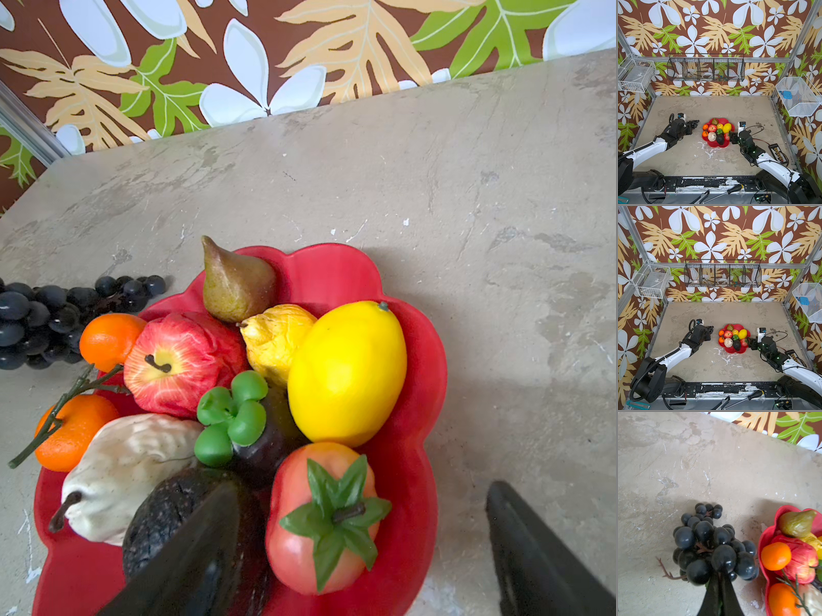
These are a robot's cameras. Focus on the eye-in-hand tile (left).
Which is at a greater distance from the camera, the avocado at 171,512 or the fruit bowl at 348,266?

the fruit bowl

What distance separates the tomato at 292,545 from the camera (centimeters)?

14.7 cm

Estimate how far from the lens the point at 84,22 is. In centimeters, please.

54.6 cm

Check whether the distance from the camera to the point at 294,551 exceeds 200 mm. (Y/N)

N

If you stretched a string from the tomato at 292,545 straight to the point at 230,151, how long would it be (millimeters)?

472 mm

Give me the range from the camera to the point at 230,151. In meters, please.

0.502 m

